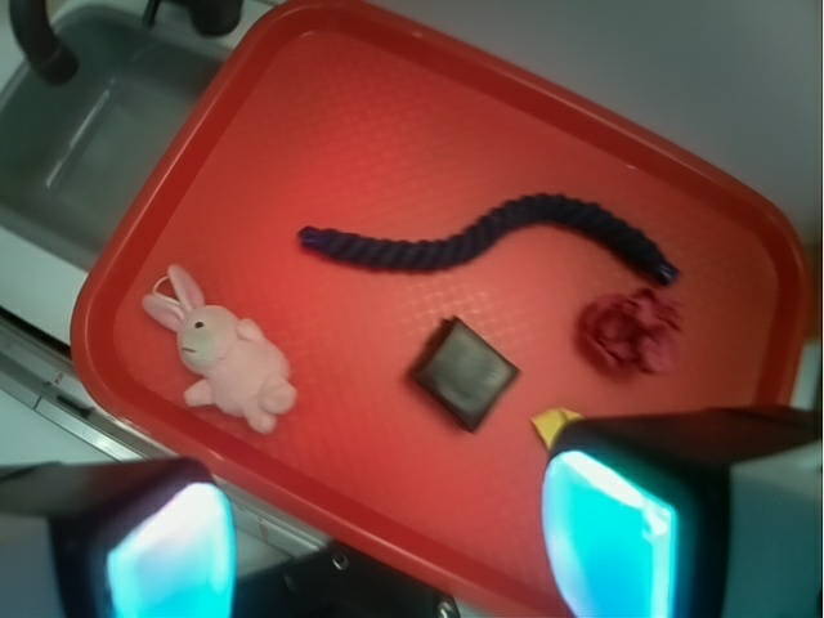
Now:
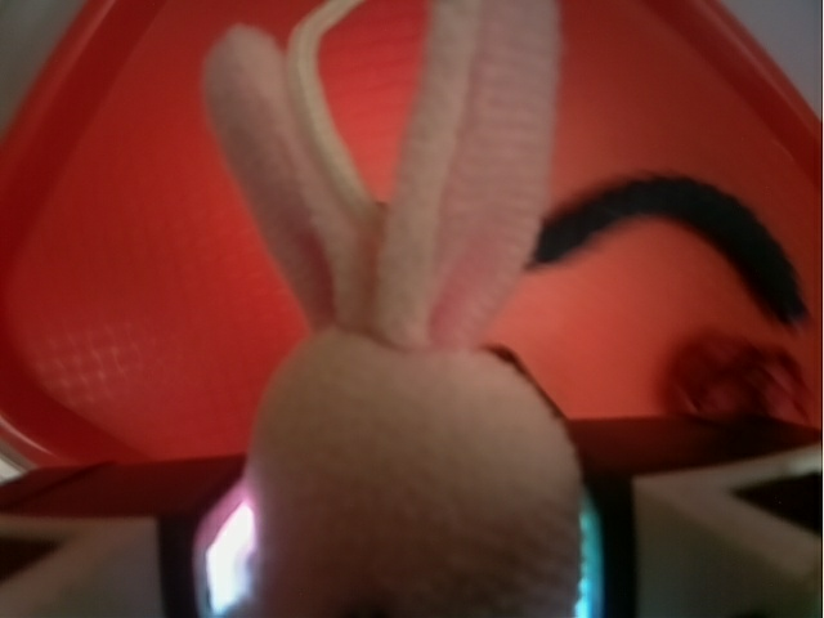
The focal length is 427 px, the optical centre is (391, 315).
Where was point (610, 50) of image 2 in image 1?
[521, 135]
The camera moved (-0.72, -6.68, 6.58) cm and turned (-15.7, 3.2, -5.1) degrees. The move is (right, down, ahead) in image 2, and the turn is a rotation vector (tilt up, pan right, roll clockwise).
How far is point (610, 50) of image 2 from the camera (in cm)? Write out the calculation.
In image 1: (521, 135)
Lens distortion: too large to triangulate
Depth by eye ≈ 16.1 cm
